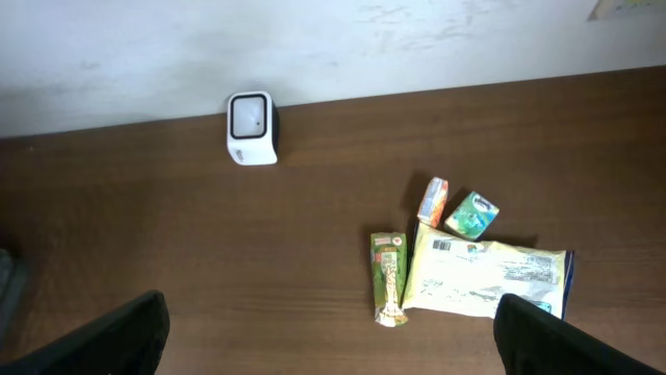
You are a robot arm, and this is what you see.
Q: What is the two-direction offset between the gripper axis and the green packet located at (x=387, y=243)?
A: 8.7 centimetres right, then 22.6 centimetres down
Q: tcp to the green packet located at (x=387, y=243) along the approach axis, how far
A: 36.9 centimetres
